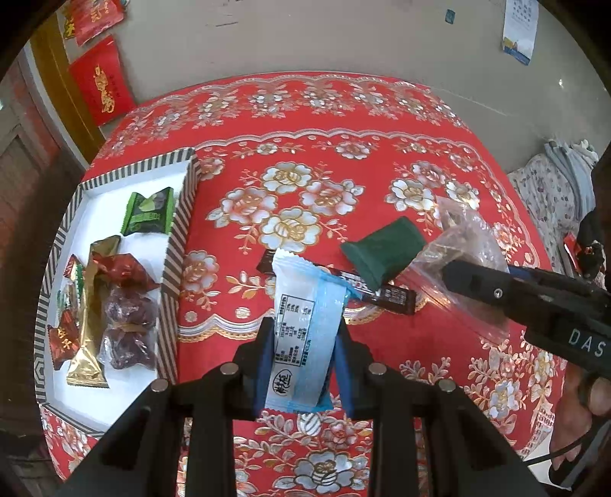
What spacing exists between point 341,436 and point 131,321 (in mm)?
201

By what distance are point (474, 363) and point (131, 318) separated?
0.326m

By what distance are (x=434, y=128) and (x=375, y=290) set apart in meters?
0.373

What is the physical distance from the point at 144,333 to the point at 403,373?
23.2 centimetres

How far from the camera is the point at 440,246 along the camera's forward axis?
0.390 ft

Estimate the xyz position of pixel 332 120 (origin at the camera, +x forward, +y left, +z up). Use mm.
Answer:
(329, -50, 232)

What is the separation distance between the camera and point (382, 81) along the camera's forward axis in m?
0.437

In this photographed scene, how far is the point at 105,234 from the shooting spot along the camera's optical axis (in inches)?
8.97

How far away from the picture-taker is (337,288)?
10.8cm

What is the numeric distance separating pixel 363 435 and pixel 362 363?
0.132 m

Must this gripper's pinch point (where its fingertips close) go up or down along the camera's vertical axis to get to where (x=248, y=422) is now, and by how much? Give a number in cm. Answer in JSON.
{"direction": "down", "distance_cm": 9.6}

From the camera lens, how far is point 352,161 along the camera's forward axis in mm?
285

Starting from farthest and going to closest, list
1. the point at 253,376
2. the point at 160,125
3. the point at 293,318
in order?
the point at 160,125 > the point at 293,318 > the point at 253,376

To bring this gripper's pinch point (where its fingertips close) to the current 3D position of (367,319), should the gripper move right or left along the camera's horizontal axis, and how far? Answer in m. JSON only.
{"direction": "right", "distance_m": 0.059}

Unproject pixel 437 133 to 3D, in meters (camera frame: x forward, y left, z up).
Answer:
(0.336, -0.254, 0.241)

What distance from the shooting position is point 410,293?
0.653ft

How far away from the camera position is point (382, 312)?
201 millimetres

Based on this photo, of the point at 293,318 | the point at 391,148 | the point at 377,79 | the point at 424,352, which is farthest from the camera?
the point at 377,79

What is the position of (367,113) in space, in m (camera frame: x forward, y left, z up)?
(0.348, -0.119, 0.269)

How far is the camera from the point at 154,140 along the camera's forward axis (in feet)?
1.038

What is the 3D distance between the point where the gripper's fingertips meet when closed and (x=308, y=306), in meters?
0.029

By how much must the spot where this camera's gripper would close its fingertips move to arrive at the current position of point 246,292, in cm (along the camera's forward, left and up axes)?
(7.5, 4.9, 0.8)

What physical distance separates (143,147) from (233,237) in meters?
0.290

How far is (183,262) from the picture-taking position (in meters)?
0.212

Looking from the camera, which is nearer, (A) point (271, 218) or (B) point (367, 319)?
(B) point (367, 319)

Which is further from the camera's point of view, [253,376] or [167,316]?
[167,316]

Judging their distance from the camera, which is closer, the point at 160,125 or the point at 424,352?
the point at 424,352
